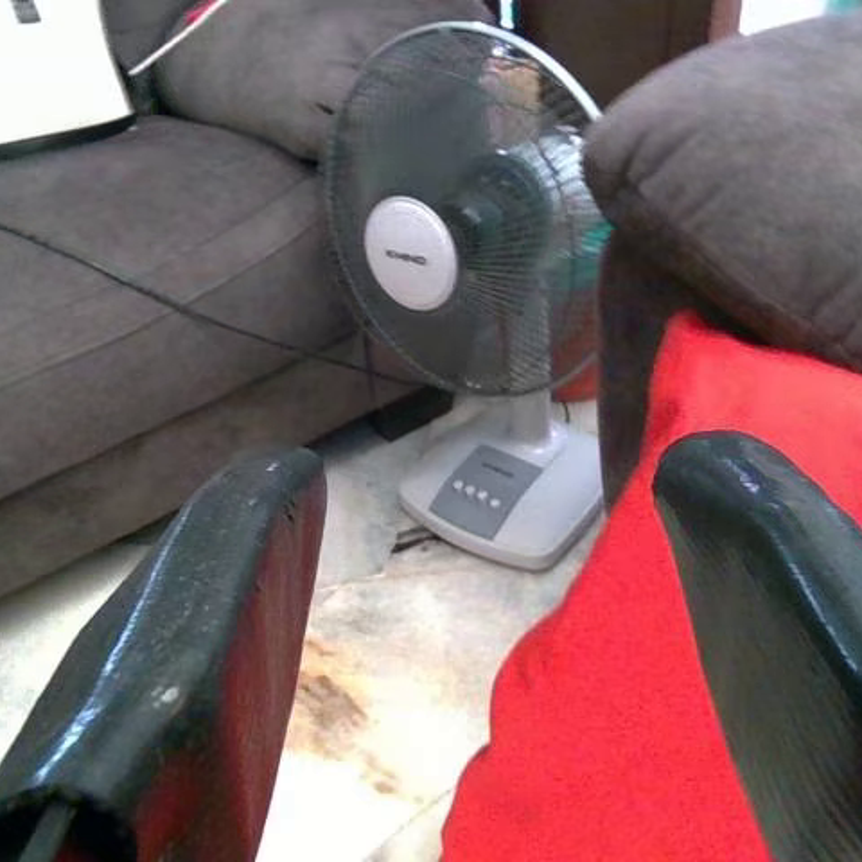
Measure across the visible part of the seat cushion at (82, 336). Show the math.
Real size: about 32.8 cm
Edge pixels: (38, 155), (109, 445)
Apparent size = sqrt((109 - 38)^2 + (445 - 155)^2) = 299 px
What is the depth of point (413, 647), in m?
0.798
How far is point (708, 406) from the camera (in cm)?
38.3
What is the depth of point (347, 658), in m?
0.793
